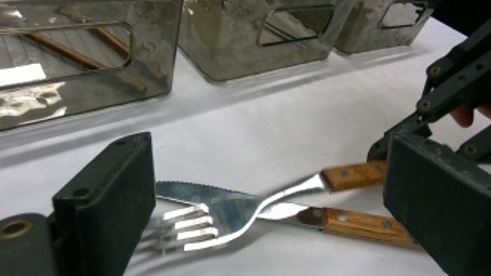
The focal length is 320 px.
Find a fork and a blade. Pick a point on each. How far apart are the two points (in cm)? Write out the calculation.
Fork: at (198, 227), depth ≈ 16.4 cm
Blade: at (183, 192), depth ≈ 17.6 cm
Gap across the image ≈ 1.9 cm
Depth gap = 17.6 - 16.4 = 1.2 cm
Total distance = √(gap across the image² + depth gap²) = √(1.9² + 1.2²) = 2.2 cm
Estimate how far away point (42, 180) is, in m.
0.165
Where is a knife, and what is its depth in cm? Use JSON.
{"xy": [347, 223], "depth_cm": 18.0}
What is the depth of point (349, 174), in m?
0.178
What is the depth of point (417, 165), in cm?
8.3
